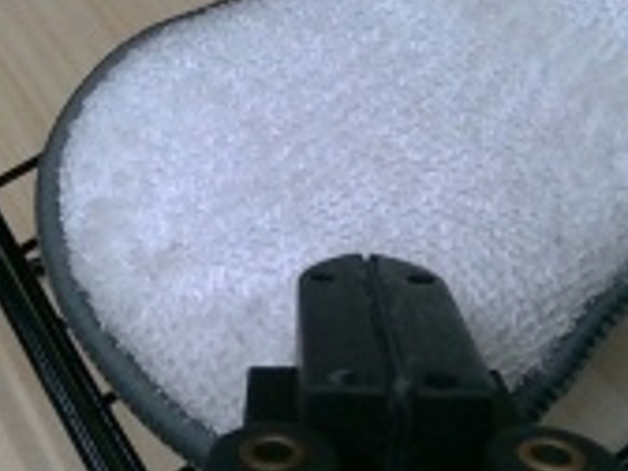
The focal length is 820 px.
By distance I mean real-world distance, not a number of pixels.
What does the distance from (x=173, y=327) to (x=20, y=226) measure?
0.086m

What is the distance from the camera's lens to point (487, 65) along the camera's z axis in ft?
0.445

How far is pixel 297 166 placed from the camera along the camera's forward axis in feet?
0.424

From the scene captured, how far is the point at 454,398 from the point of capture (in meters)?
0.074

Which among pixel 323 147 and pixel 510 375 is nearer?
pixel 510 375

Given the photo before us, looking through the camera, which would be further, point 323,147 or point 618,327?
point 618,327

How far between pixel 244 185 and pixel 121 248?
0.071 feet

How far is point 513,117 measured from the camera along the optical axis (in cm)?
13.1

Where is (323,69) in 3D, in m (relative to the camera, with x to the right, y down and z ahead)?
(0.001, -0.028, 0.138)

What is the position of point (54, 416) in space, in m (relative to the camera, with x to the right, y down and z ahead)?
(-0.054, 0.037, 0.164)

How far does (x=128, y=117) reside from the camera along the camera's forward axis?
0.136 metres

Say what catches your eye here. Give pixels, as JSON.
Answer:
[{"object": "black wire rack", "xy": [54, 364]}]

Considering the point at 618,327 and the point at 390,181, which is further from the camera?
the point at 618,327

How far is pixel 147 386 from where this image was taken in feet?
0.360

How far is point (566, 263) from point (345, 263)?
40 millimetres

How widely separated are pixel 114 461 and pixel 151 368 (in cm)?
5.1

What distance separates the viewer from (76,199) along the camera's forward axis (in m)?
0.129

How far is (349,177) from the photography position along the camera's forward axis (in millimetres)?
128
